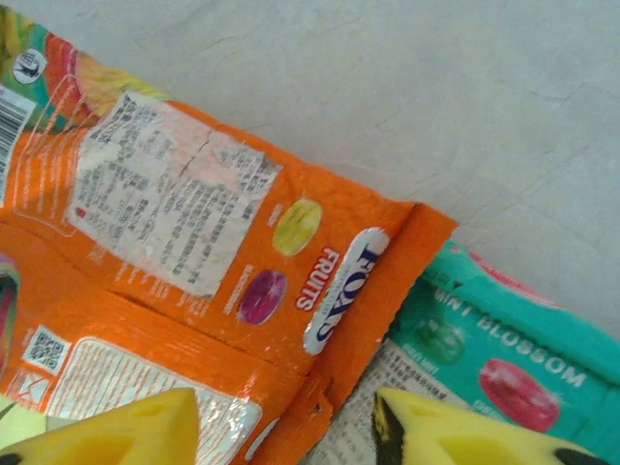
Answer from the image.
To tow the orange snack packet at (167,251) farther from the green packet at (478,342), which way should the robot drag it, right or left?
left
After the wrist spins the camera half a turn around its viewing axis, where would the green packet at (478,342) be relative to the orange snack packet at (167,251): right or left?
left
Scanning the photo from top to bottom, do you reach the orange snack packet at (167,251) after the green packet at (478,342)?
no
